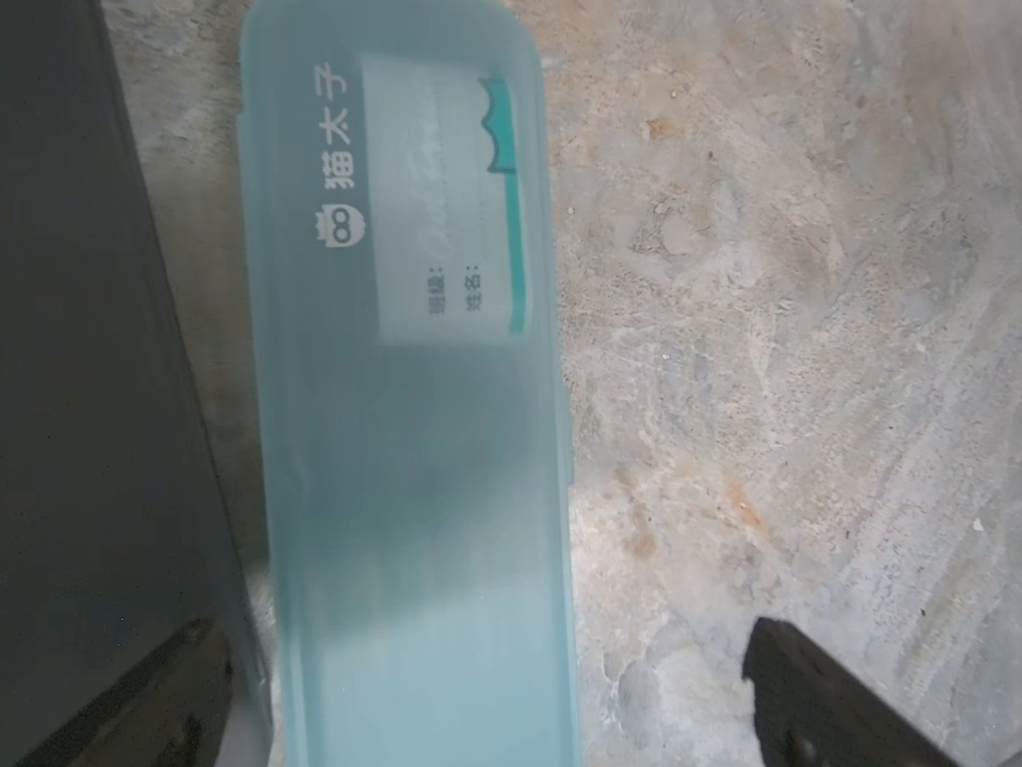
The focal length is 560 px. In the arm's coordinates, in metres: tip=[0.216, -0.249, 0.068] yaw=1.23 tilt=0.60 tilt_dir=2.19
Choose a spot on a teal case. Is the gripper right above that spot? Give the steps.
Teal case: at (407, 447)
Where the gripper would land: (429, 547)
Error right in the picture ~ -0.006 m
Error up in the picture ~ 0.022 m
Picture right, in the arm's axes = (cos(yaw), sin(yaw)) = (cos(1.23), sin(1.23)) = (0.334, 0.942)
Picture up, in the arm's axes = (-sin(yaw), cos(yaw)) = (-0.942, 0.334)
Move = error right * picture right + error up * picture up = -0.006 * (0.334, 0.942) + 0.022 * (-0.942, 0.334) = (-0.023, 0.002) m
Goal = tip + move = (0.216, -0.249) + (-0.023, 0.002) = (0.193, -0.247) m
Length of the move = sqrt((-0.023)**2 + 0.002**2) = 0.023 m
Lined up (within 0.02 m)? 0.023 >= 0.02, so no
